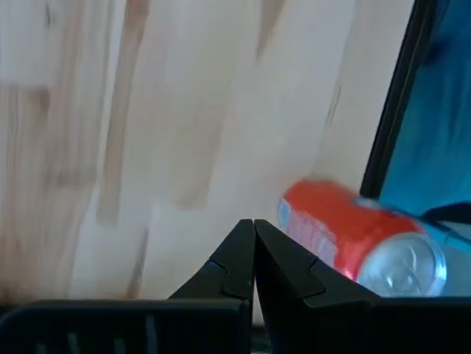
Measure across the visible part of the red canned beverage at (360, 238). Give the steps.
Real size ≈ 12.7 cm
Endpoints: (282, 199), (445, 281)
Apparent size = √((445 − 282)² + (281 − 199)²) = 182 px
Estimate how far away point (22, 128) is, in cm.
23.9
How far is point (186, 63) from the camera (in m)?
0.25
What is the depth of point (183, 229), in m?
0.28
